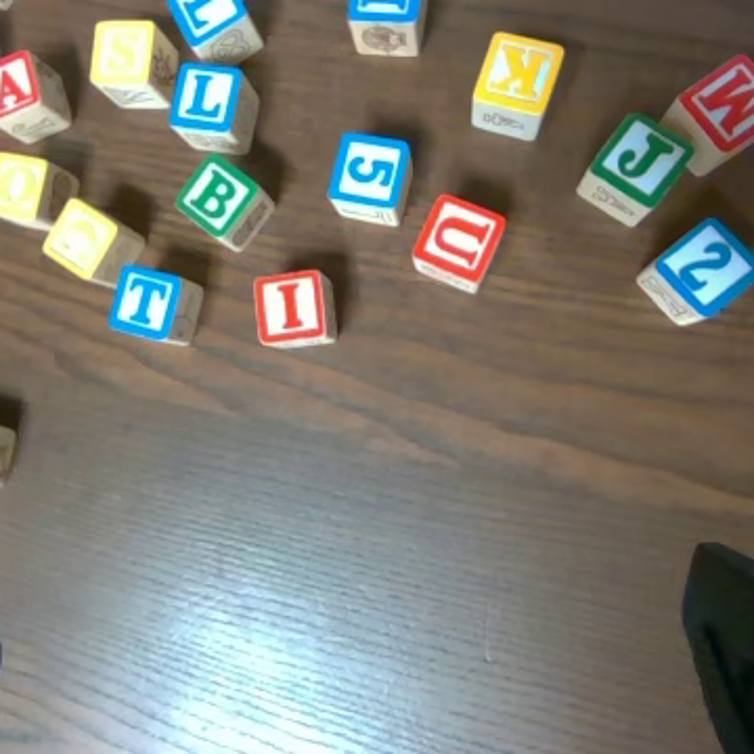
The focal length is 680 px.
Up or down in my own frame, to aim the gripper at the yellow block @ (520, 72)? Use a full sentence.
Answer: To aim directly at the yellow block @ (520, 72), the end effector must shift, in its own frame, up.
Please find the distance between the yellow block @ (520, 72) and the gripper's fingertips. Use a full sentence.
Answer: The Euclidean distance from the gripper fingertips to the yellow block @ (520, 72) is 25.7 centimetres.
